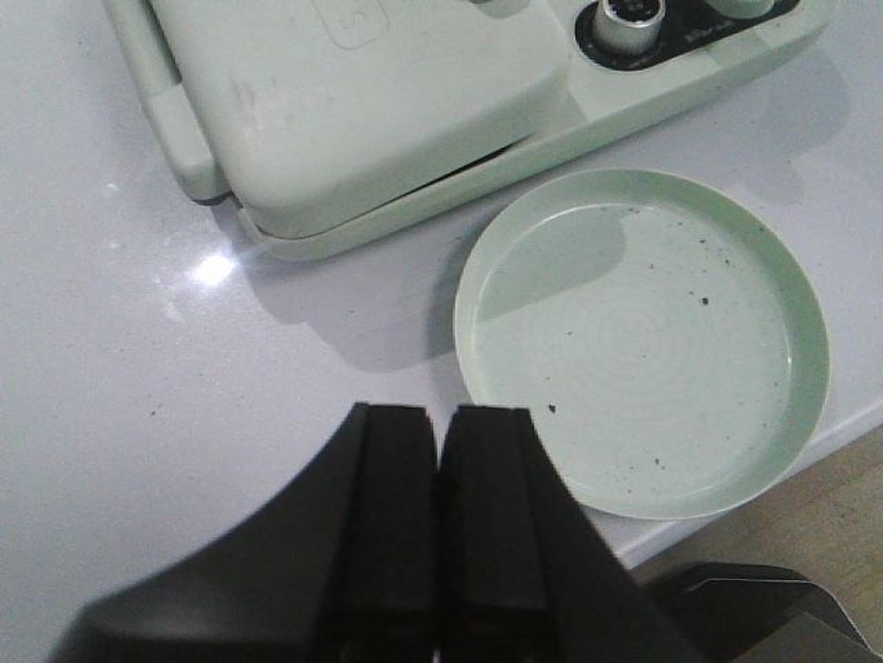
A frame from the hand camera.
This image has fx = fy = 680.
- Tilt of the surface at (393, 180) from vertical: 5 degrees
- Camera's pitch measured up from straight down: 20 degrees
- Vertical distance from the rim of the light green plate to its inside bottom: 0.014 m
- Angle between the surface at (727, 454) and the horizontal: 1 degree
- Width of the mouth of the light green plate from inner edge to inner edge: 0.172 m
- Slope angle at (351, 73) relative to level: 7 degrees
